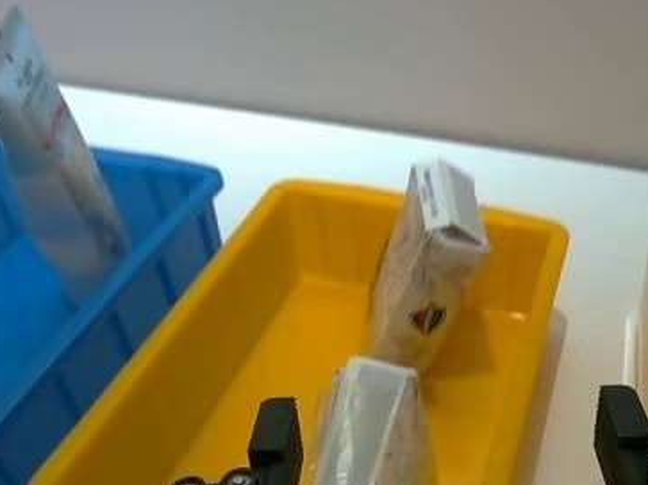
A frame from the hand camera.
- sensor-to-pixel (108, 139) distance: 0.646 m
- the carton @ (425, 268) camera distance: 0.338 m
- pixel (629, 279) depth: 0.453 m
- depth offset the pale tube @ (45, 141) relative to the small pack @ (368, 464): 0.181 m
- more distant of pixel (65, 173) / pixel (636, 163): pixel (636, 163)
